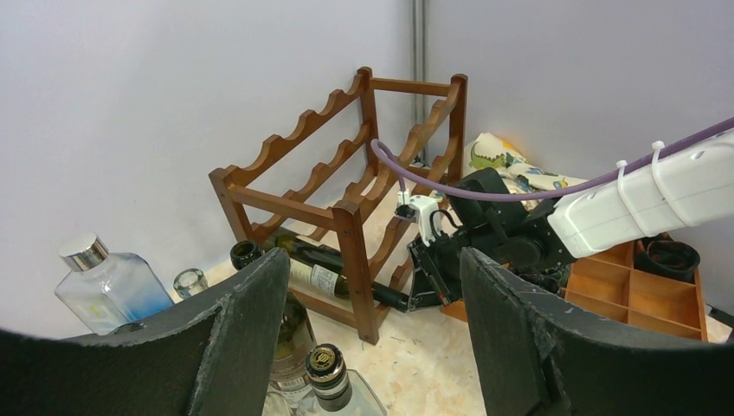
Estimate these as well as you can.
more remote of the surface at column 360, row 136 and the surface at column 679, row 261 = The surface at column 360, row 136
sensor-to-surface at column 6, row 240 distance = 51.3cm
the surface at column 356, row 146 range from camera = 81.5cm
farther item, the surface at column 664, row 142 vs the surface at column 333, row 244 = The surface at column 333, row 244
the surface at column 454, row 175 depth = 81.6cm
